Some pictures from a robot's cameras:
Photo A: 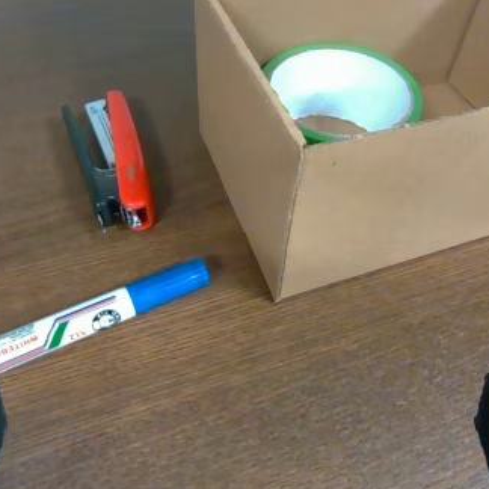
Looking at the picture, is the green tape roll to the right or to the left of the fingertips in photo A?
right
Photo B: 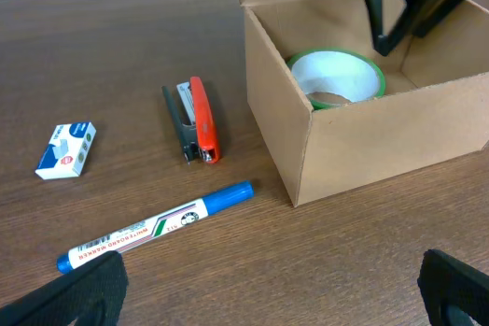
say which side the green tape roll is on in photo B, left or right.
right
